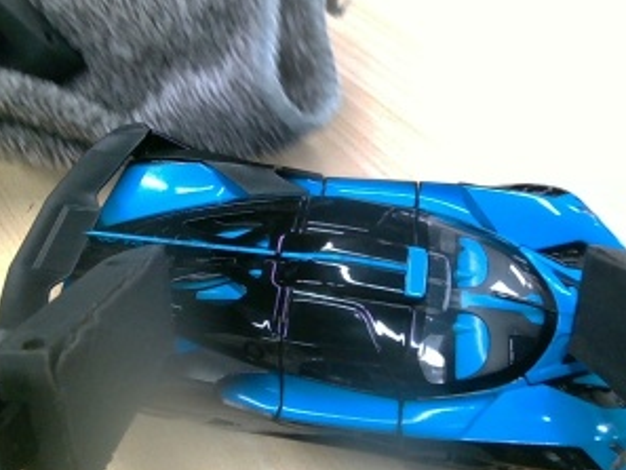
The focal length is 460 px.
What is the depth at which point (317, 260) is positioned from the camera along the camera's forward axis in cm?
9.8

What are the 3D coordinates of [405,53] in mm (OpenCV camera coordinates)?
(37, -72, 182)

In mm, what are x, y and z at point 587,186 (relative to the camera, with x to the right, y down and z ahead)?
(87, -15, 142)

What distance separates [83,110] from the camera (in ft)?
0.420

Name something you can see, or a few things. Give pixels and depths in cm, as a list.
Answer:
- blue toy car (348, 325): 9.3 cm

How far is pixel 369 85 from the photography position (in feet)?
0.572

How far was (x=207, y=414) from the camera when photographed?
9.9 cm

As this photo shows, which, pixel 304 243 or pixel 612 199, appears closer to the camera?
pixel 304 243

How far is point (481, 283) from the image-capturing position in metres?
0.101

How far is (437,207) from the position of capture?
112 millimetres

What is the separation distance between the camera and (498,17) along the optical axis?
0.189 m

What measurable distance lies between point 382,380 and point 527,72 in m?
0.138

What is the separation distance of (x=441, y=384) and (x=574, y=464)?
0.028m

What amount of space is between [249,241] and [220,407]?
0.036m

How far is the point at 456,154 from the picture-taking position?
15.3cm

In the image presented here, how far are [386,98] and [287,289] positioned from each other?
102mm

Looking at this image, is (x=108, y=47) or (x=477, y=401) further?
(x=108, y=47)

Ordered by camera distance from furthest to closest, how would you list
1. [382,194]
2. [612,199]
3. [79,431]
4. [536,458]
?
[612,199], [382,194], [536,458], [79,431]
